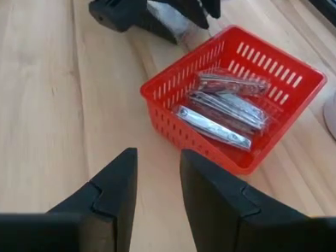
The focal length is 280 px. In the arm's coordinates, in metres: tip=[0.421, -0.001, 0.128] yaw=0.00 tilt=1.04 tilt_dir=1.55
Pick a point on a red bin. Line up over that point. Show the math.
Red bin: at (230, 97)
Where the gripper would land: (145, 246)
Offset right in the image ≈ 0.092 m
Offset up in the image ≈ 0.146 m
Image right, in the arm's axes = (cos(yaw), sin(yaw)) = (cos(0.00), sin(0.00)) = (1.000, 0.000)
Image up, in the arm's axes = (-sin(yaw), cos(yaw)) = (0.000, 1.000)
Move = offset right × image right + offset up × image up = 0.092 × (1.000, 0.000) + 0.146 × (0.000, 1.000) = (0.092, 0.146) m
New position = tip + move = (0.421, -0.001) + (0.092, 0.146) = (0.513, 0.145) m
Length of the move = √(0.092² + 0.146²) = 0.173 m
Lined up already (within 0.02 m)? 0.173 ≥ 0.02, so no
